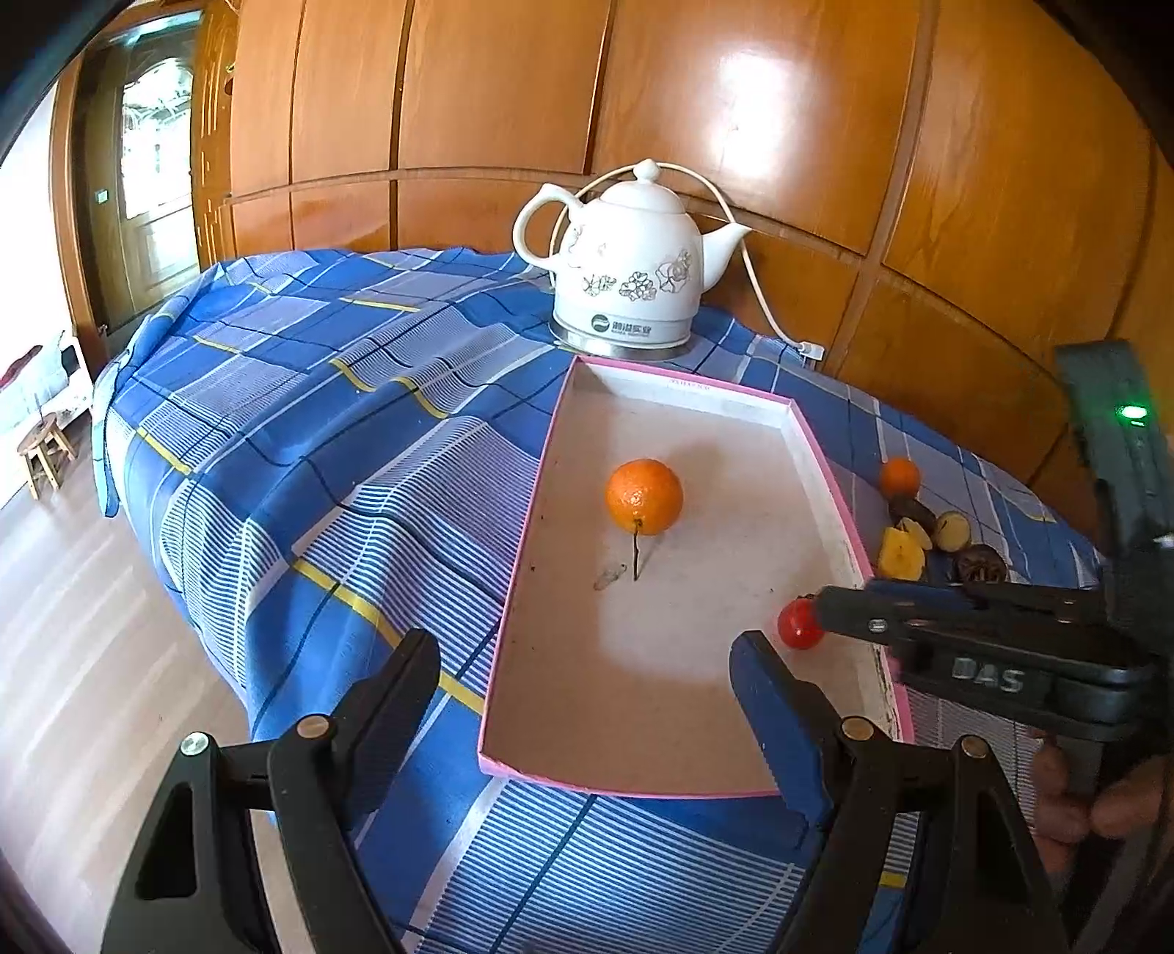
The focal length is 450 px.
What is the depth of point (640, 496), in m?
0.229
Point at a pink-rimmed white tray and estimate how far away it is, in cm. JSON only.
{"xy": [722, 514], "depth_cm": 27.5}
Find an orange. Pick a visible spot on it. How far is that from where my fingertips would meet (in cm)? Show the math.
Where the fingertips would meet: at (582, 629), depth: about 13.1 cm
Orange: at (644, 495), depth: about 22.9 cm
Ahead = object depth - fingertip depth = 22.9 - 13.1 = 9.8 cm
Right of the fingertips: about 3.1 cm
Down from the fingertips: about -4.3 cm
Straight-line distance = sqrt(ahead^2 + right^2 + down^2) = sqrt(9.8^2 + 3.1^2 + (-4.3)^2) = 11.1 cm
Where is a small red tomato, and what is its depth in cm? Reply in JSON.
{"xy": [799, 624], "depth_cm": 19.4}
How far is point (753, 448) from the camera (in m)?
0.332
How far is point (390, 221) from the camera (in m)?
0.657
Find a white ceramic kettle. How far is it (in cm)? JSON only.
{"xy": [628, 282], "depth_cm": 37.0}
